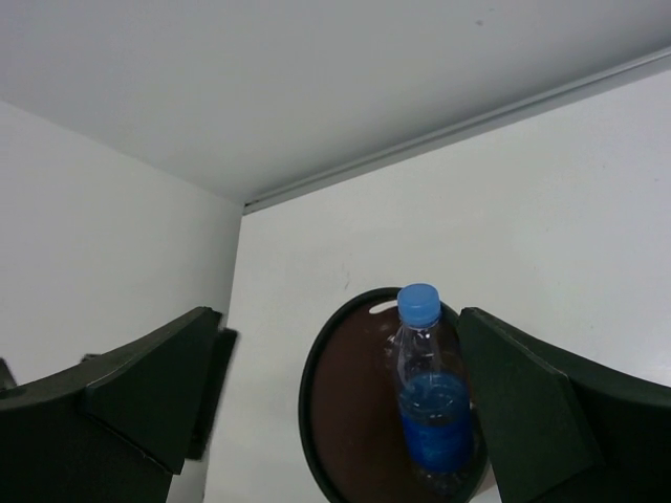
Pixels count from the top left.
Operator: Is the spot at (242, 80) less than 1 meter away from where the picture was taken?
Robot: yes
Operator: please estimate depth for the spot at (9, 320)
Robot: about 0.728 meters
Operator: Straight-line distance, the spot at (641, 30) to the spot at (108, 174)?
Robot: about 0.966 meters
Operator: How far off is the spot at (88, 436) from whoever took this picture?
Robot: about 0.075 meters
